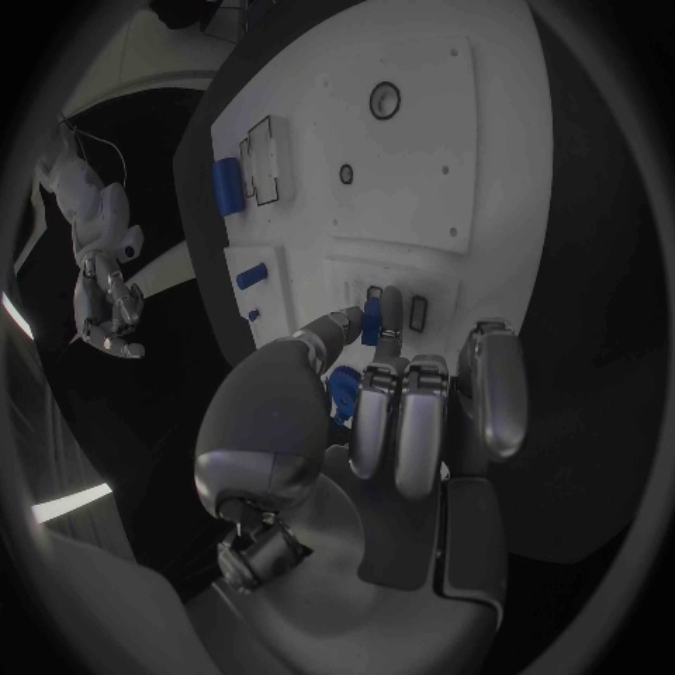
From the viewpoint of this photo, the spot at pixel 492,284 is 10.2 cm away.
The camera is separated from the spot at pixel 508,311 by 10.1 cm.
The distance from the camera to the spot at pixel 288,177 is 15.5 cm.
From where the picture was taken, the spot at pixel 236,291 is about 30.6 cm away.
